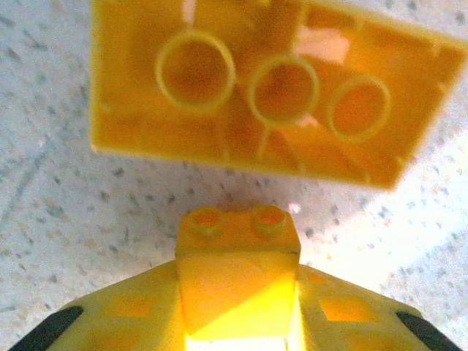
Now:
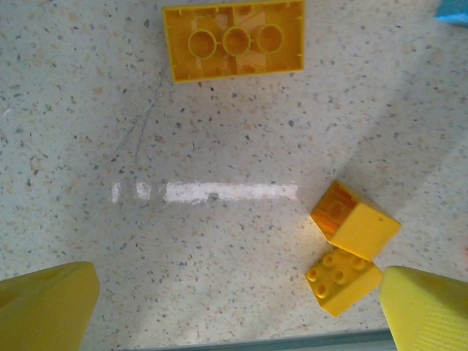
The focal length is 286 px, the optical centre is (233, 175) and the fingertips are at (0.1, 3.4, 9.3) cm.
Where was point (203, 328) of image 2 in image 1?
out of view
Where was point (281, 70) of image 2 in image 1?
[352, 181]
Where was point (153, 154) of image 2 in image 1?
[38, 234]
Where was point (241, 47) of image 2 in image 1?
[289, 107]
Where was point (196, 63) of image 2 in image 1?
[168, 113]
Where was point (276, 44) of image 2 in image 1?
[365, 123]
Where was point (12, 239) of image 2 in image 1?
out of view
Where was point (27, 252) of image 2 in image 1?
out of view
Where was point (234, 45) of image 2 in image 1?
[273, 97]
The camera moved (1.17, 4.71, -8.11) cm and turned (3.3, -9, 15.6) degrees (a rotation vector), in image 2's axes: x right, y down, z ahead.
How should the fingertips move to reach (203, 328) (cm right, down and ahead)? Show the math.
Match in image 1: out of view, so can't triangulate
Estimated depth ≈ 23.4 cm
Right of the camera ≈ -2.5 cm
Down from the camera ≈ 12.7 cm
From the fingertips = (right, down, depth) - fingertips = (-2.5, 12.7, 23.4) - (0.1, 3.4, 9.3) = (-2.6, 9.3, 14.1) cm
Is that point where the fingertips would close? no
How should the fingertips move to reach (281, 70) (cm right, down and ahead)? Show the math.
Match in image 1: (352, 181)
Lens distortion: small
Without the rotation = (352, 181) rotated by (-3.3, 9, -15.6) degrees = (407, 157)
Shift in x = 407 - 281 = 126 px
Pixels from centre = 407 - 233 = 174 px
Depth = (focal length · move right - pixels from centre · move ahead) / shift = (286 · 1.17 - 174 · (-8.11)) / 126 = (334.62 - (-1411.14)) / 126 = 1745.76 / 126 = 13.9 cm
Right of the camera = (x - centre x) · depth / focal length = (281 - 233) · 13.9 / 286 = 2.3 cm
Down from the camera = (y - centre y) · depth / focal length = (70 - 175) · 13.9 / 286 = -5.1 cm
From the fingertips = (right, down, depth) - fingertips = (2.3, -5.1, 13.9) - (0.1, 3.4, 9.3) = (2.2, -8.5, 4.6) cm
Is that point where the fingertips would close? no
